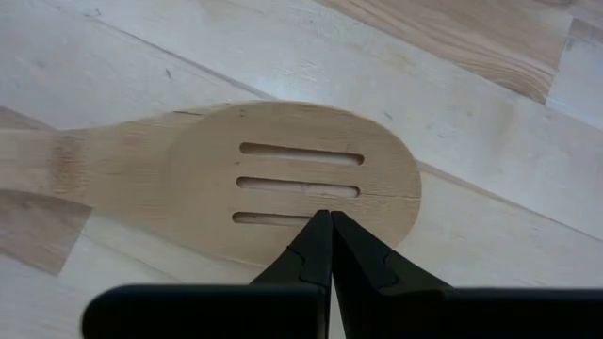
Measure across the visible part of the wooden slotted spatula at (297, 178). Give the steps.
Real span ≈ 11.6 cm
Edges: (80, 202), (416, 166)
Apparent span = √((416 − 80)² + (202 − 166)²) = 338 px
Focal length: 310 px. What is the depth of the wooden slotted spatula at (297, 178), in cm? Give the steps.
Distance from the camera = focal length × real span ÷ apparent span = 310 × 11.6 ÷ 338 = 10.6 cm
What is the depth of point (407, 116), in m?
0.12
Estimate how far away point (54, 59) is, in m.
0.11
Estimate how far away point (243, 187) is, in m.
0.11
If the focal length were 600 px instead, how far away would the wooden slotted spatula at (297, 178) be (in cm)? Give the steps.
Distance from the camera = focal length × real span ÷ apparent span = 600 × 11.6 ÷ 338 = 20.6 cm
